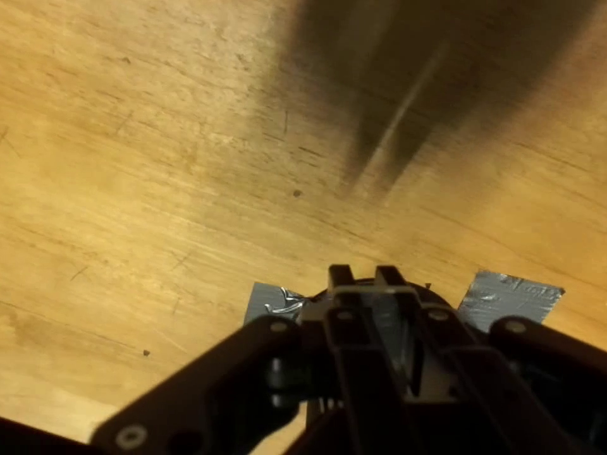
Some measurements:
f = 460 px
d_depth(the surface at (442, 31), the surface at (276, 423)) ... 75 millimetres
viewer distance to the surface at (276, 186) ... 238 millimetres
foreground pick, the surface at (559, 315) vs the surface at (250, 331) ... the surface at (250, 331)
farther from camera (the surface at (364, 347) vs the surface at (202, 21)) ... the surface at (202, 21)
